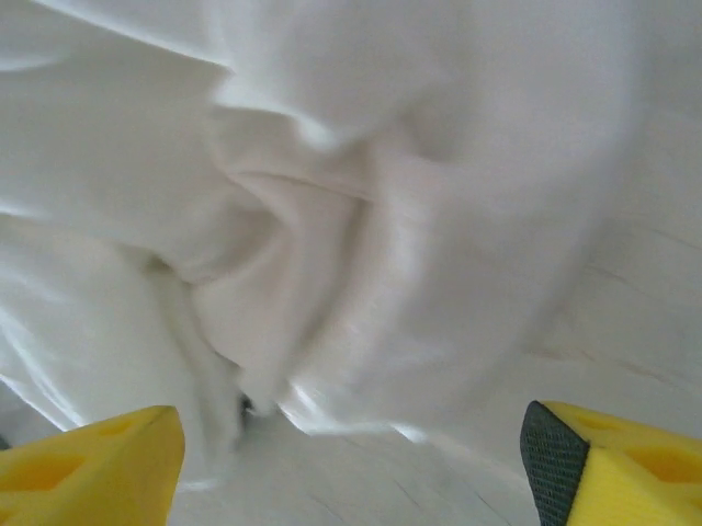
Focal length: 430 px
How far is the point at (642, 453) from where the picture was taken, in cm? I'd estimate 7 centimetres.
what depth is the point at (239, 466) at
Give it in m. Estimated at 0.21 metres.
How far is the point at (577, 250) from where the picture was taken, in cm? Its depth is about 13 centimetres.
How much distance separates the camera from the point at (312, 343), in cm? Maybe 15 centimetres.
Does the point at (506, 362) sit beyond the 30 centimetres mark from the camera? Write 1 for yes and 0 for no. 0
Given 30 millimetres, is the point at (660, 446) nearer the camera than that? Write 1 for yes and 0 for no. 0
